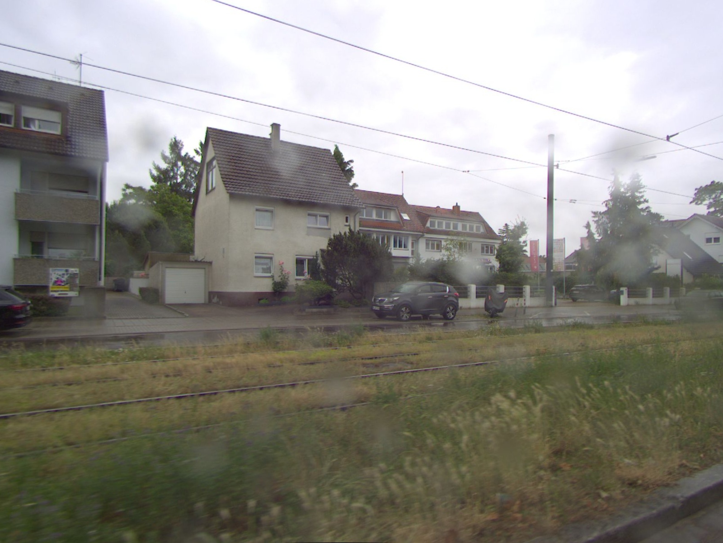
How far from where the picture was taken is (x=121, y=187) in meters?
63.0

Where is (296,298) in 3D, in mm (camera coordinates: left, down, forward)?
(3171, 1286, 21534)

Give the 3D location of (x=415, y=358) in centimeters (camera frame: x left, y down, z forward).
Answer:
(-108, 171, 916)

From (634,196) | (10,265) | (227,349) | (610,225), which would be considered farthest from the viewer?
(634,196)

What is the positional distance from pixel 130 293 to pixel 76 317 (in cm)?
2127

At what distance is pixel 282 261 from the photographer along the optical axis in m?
26.1

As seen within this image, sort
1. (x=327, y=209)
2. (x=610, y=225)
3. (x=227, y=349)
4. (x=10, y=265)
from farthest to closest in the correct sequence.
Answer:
(x=610, y=225), (x=327, y=209), (x=10, y=265), (x=227, y=349)

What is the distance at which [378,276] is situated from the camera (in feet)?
80.2

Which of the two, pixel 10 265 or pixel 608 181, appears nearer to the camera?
pixel 10 265

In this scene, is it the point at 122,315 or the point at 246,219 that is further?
the point at 246,219

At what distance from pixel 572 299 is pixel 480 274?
13777 millimetres

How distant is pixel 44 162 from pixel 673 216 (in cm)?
8124

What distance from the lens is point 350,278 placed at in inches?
1065

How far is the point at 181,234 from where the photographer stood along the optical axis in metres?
58.5

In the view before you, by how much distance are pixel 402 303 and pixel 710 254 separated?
6312 centimetres

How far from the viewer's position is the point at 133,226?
152 feet

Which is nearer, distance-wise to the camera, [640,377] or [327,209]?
[640,377]

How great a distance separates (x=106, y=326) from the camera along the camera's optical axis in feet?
45.3

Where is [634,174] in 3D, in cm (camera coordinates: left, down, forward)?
(-2482, -846, 4178)

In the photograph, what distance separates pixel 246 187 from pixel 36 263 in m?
10.7

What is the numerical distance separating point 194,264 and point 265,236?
5.27 meters

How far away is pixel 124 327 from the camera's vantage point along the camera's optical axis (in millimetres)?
13946

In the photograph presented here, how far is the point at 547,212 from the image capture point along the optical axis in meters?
30.7
